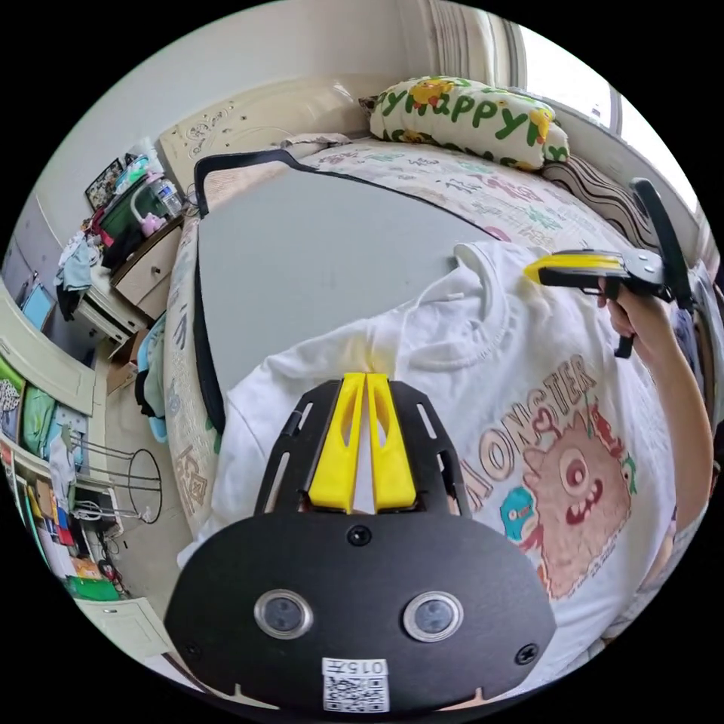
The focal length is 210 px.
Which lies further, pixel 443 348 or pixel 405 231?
pixel 405 231

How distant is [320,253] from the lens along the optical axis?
1.009 ft

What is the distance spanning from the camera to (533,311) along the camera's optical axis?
0.211 m

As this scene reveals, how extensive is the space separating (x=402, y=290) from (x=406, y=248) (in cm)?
9.6

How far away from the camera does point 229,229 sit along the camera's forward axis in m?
0.441

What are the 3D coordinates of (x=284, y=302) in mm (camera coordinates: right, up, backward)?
(-107, 90, -268)

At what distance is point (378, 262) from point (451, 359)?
0.575 ft

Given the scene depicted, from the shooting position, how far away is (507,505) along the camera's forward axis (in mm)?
136

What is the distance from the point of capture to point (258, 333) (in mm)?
251

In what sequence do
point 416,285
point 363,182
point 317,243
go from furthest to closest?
1. point 363,182
2. point 317,243
3. point 416,285

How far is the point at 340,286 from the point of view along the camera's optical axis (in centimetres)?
26.6

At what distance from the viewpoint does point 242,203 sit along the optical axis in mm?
544

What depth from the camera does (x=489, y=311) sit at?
21.7cm

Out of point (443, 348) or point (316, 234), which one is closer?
point (443, 348)

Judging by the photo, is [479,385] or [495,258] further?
[495,258]

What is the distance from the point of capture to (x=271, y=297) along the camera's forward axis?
10.90 inches

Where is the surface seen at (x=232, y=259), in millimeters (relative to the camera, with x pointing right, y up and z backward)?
(-270, 226, -354)

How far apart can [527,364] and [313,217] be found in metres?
0.465

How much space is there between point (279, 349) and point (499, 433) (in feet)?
0.801

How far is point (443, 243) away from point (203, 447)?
1.461ft

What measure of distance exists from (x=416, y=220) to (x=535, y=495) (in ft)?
1.422

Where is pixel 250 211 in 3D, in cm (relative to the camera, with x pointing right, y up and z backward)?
(-34.2, 47.2, -47.9)

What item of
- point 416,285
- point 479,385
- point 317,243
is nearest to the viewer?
point 479,385
